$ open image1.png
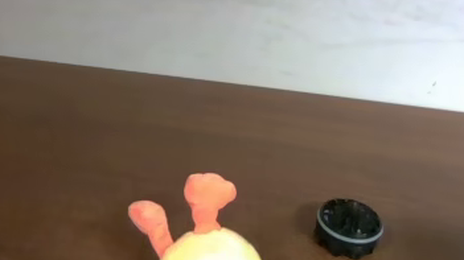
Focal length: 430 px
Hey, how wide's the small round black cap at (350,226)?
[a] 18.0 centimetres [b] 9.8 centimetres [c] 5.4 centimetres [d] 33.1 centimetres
c
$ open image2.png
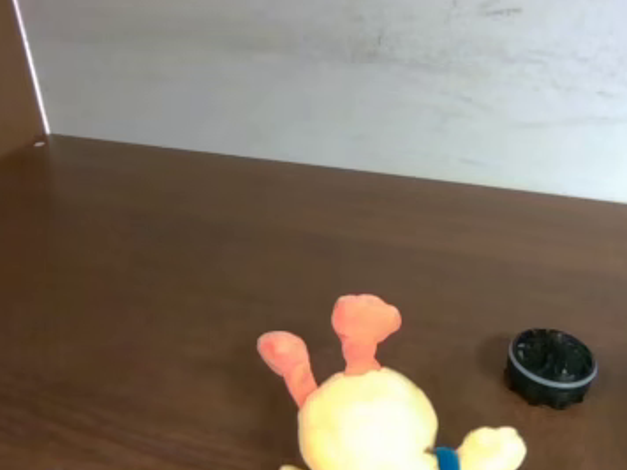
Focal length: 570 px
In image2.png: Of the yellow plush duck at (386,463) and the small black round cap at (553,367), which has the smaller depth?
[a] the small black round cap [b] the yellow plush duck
b
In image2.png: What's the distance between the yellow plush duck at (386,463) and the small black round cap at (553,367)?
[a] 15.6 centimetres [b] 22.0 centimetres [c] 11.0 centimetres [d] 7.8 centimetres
a
